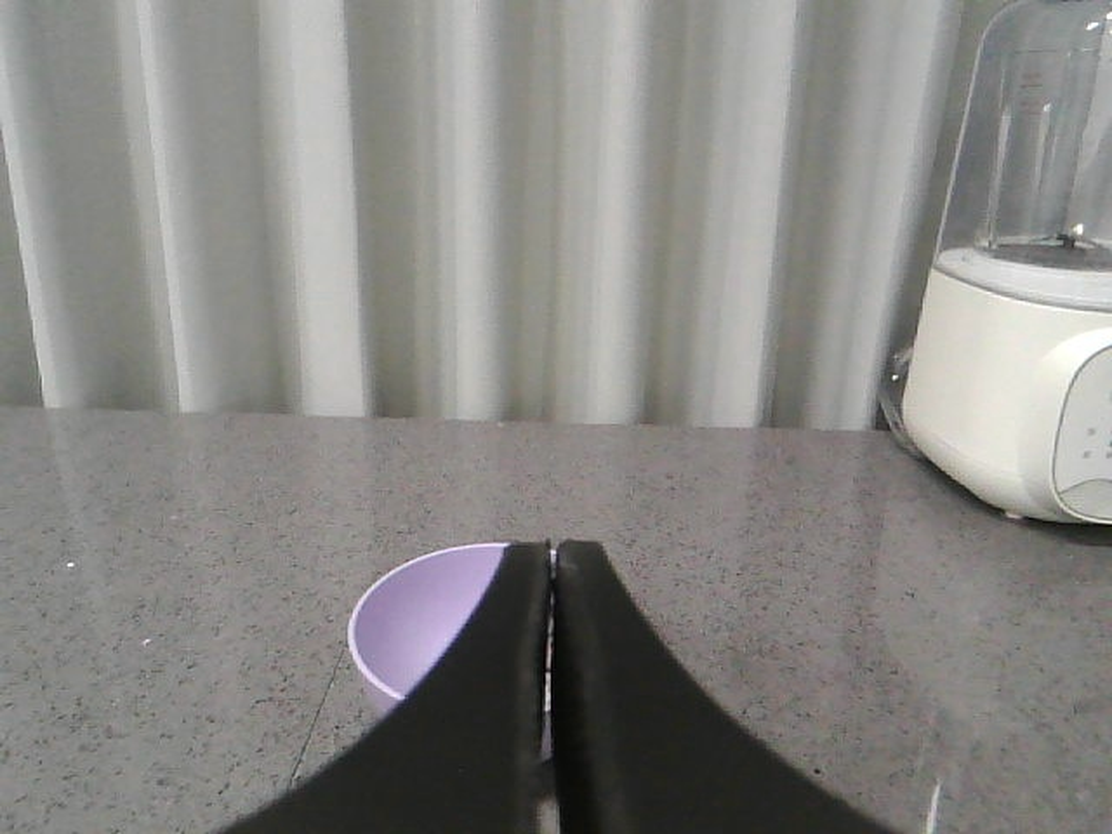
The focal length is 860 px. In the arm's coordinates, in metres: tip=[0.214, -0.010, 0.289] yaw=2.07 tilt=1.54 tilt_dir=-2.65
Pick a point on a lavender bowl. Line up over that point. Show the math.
Lavender bowl: pixel (419, 635)
Going straight down, the gripper lands: below the image
Offset right in the image ≈ -0.062 m
Offset up in the image ≈ 0.258 m
Image right, in the arm's axes = (cos(yaw), sin(yaw)) = (cos(2.07), sin(2.07)) = (-0.479, 0.878)
Image up, in the arm's axes = (-sin(yaw), cos(yaw)) = (-0.878, -0.479)
Move = offset right × image right + offset up × image up = -0.062 × (-0.479, 0.878) + 0.258 × (-0.878, -0.479) = (-0.197, -0.178) m
New position = tip + move = (0.214, -0.010) + (-0.197, -0.178) = (0.017, -0.188) m
Distance to move = √((-0.197)² + (-0.178)²) = 0.266 m
Already lined up (within 0.02 m)? 0.266 ≥ 0.02, so no
